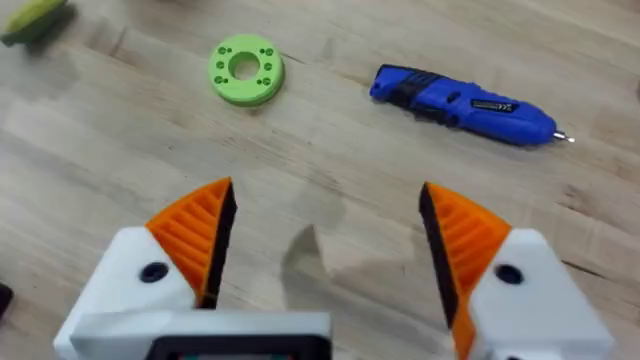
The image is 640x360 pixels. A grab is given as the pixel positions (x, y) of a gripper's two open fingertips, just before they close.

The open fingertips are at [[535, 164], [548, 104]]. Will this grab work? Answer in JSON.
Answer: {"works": false, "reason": "off_balance"}

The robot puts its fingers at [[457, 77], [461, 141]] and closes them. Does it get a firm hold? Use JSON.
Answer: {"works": true}

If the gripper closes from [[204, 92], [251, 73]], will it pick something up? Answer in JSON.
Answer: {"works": true}

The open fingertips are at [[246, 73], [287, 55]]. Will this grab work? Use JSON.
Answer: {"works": true}

